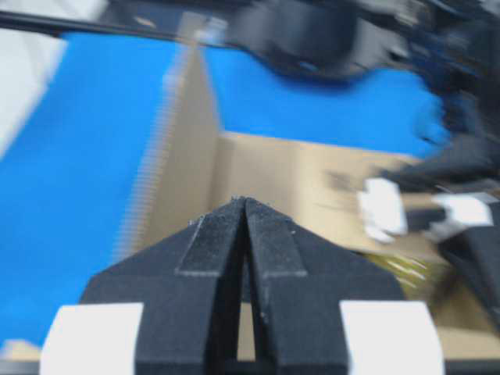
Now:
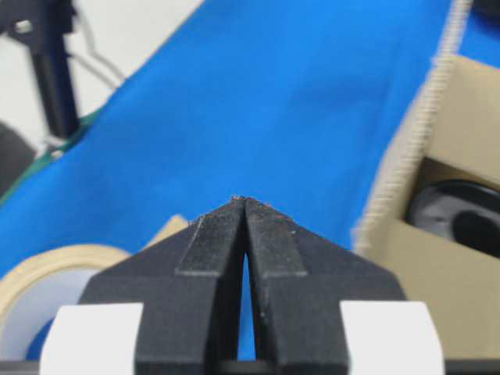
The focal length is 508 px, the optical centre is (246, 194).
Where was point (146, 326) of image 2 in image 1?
on the gripper
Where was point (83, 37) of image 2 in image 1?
out of view
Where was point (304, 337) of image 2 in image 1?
on the gripper
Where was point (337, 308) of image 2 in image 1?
on the gripper
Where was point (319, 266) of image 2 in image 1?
on the gripper
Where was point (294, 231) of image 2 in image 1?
on the gripper
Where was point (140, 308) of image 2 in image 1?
on the gripper
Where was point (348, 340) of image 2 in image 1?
on the gripper
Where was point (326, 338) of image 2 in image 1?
on the gripper
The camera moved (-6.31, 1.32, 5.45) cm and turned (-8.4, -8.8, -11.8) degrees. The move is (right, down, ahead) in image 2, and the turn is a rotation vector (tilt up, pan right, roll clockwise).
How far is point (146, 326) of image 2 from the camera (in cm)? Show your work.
Match in image 1: it moves with the camera, so can't triangulate
Depth by eye ≈ 8.0 cm
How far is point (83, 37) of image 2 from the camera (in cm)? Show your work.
Match in image 1: out of view, so can't triangulate
Depth by eye ≈ 55.7 cm
